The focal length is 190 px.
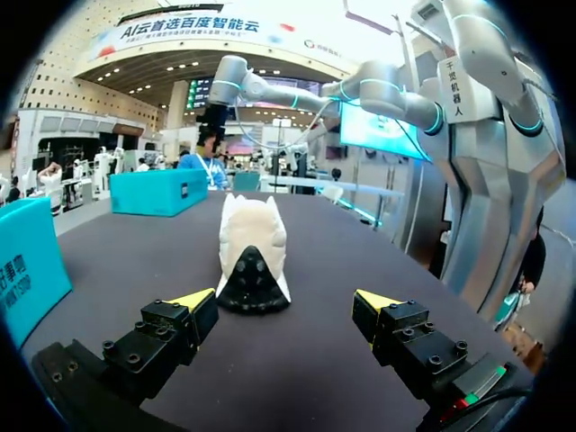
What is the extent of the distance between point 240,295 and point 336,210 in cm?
71.4

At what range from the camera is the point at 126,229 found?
380 millimetres

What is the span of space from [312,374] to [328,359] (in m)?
0.03

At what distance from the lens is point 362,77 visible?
429mm

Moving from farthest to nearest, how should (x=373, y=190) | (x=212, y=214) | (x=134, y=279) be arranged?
1. (x=373, y=190)
2. (x=212, y=214)
3. (x=134, y=279)

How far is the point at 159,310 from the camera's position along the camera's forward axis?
0.207 ft

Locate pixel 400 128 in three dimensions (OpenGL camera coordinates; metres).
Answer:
(1.017, 0.826, -1.337)

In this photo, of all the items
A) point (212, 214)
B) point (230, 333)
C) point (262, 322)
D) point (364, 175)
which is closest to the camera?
point (230, 333)

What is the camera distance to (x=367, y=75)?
0.41 metres

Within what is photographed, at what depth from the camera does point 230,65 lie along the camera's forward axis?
1.552 ft

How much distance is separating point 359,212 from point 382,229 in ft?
4.45

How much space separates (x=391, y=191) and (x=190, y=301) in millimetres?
2834

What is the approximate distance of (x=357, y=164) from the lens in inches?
176.85

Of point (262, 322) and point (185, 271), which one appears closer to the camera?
point (262, 322)

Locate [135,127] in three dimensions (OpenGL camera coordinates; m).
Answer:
(-5.842, 3.613, -4.965)

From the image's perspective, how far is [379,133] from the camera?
4.605 feet

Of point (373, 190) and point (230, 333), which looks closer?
point (230, 333)

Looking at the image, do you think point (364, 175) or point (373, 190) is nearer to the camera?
point (373, 190)

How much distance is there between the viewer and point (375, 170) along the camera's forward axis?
398.5cm

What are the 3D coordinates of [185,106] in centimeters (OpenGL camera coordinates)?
(-396.5, 449.9, -576.8)

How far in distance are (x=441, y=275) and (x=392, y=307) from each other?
80.9cm

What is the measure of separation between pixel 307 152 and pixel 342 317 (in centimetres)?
333.3

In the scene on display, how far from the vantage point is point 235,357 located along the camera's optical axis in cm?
13.9
